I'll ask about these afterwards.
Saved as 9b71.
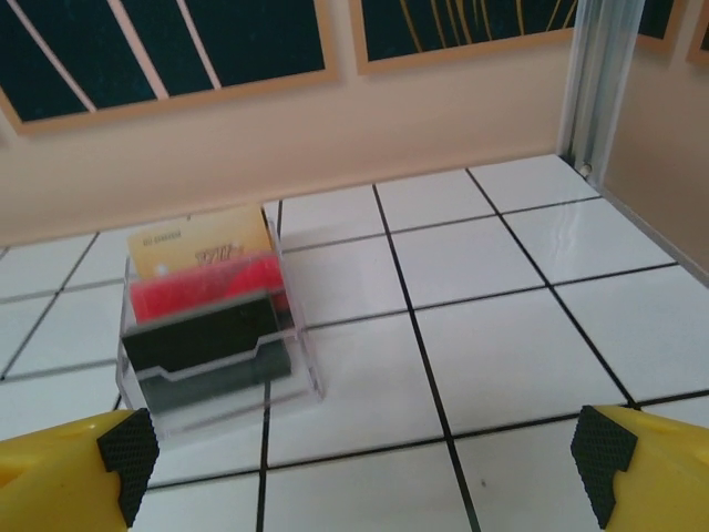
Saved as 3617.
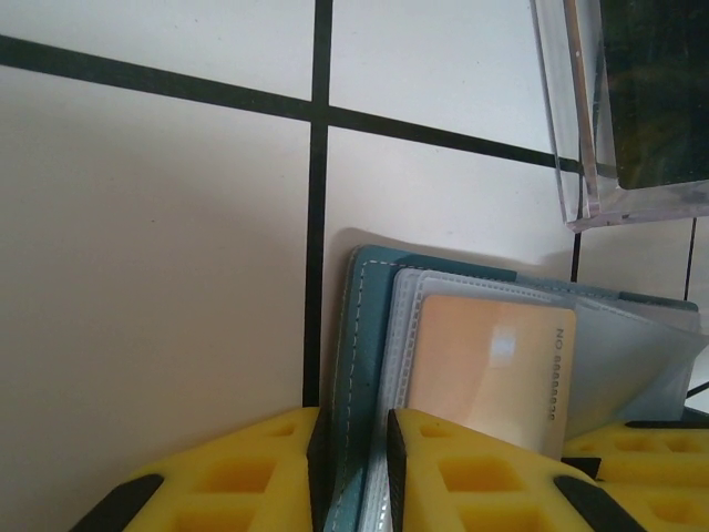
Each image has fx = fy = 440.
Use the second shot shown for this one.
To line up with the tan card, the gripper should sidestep right.
